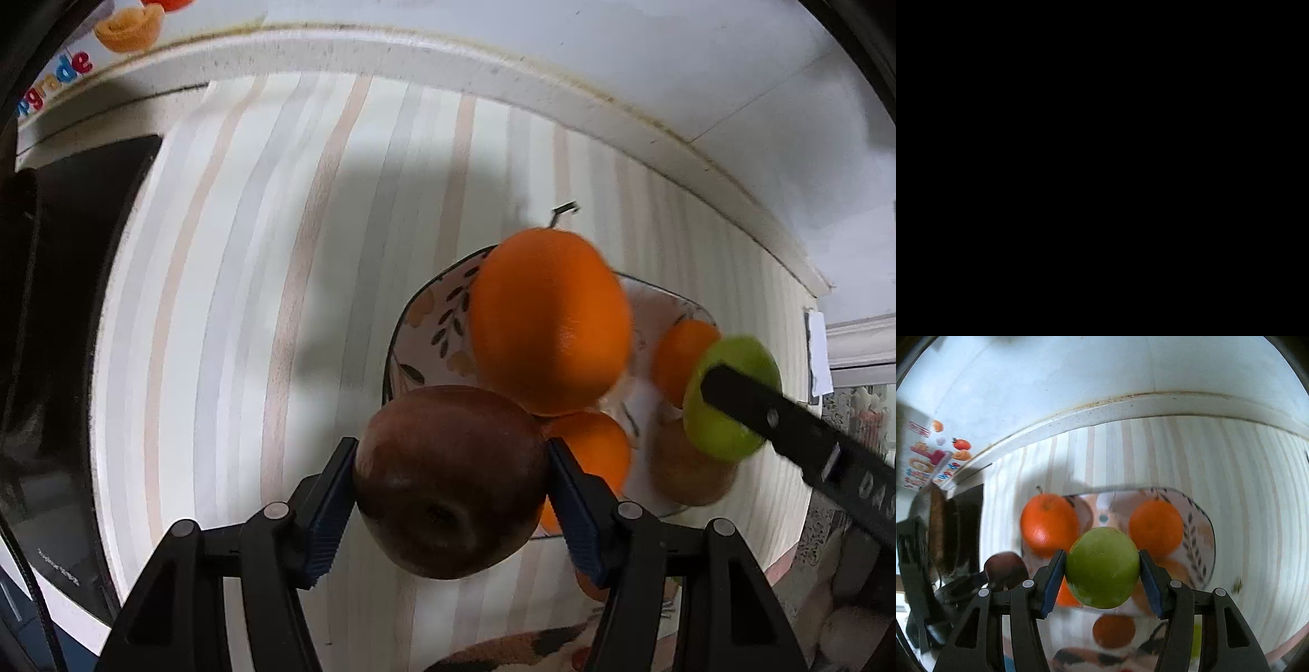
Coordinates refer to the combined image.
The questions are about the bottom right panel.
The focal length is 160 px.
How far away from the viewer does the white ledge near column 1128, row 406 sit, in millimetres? 219 mm
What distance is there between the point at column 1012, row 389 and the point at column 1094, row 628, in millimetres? 365 mm
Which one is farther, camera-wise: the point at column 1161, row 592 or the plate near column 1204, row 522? The plate near column 1204, row 522
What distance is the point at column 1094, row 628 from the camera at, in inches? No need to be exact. 6 in
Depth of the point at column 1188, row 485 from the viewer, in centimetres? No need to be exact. 20 cm
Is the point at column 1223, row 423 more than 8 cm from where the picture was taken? Yes
